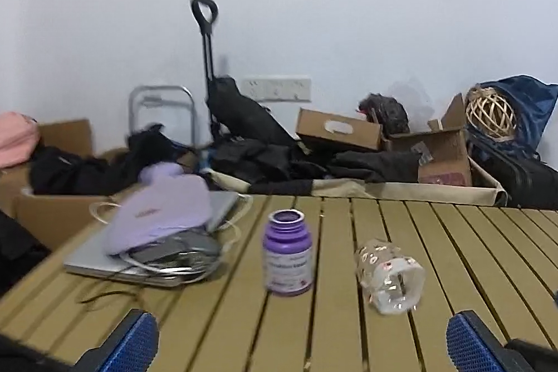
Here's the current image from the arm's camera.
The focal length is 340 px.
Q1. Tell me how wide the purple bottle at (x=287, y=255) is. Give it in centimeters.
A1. Around 6.2cm.

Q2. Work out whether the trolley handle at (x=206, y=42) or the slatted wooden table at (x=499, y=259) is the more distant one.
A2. The trolley handle.

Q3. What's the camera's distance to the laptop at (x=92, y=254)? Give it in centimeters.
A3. Around 46.5cm.

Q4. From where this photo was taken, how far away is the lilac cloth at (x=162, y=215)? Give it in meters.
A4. Around 0.509m.

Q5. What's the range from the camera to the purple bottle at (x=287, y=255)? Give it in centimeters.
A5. Around 40.4cm.

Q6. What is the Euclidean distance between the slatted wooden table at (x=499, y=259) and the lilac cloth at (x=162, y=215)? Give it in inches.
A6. Around 21.7in.

